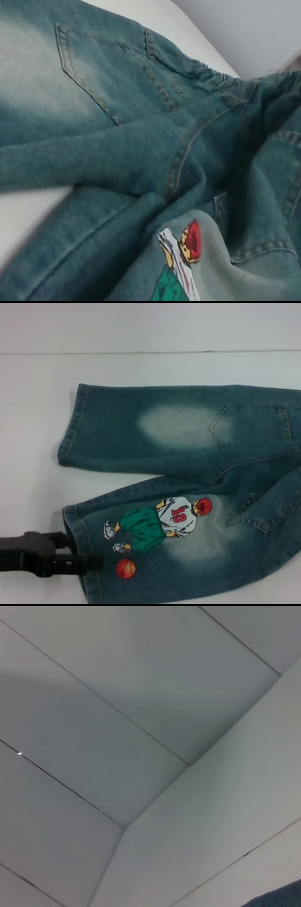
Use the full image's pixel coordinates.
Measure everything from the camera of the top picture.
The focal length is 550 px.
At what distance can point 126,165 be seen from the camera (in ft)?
1.08

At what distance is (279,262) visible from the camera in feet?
1.26

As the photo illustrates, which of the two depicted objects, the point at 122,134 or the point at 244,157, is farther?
the point at 244,157

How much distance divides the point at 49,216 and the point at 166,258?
70mm

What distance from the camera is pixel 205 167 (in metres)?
0.45

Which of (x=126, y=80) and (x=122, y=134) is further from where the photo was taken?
(x=126, y=80)

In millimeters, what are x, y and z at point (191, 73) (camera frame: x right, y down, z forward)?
(41, -78, 573)

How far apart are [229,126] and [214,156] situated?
3.5 centimetres

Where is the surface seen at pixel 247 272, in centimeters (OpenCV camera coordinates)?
(6.4, 8.1, 36.7)

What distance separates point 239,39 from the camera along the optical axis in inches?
35.41

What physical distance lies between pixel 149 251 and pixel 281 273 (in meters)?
0.12

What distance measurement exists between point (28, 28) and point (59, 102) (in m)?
0.07

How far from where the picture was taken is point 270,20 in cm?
87.7

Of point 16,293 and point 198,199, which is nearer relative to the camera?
point 16,293

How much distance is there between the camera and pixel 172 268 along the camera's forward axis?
0.998 feet

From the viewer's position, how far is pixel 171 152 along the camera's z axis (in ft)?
1.29

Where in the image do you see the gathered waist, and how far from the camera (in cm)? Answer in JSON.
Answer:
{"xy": [292, 78], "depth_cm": 53.5}

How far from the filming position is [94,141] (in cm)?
31.1
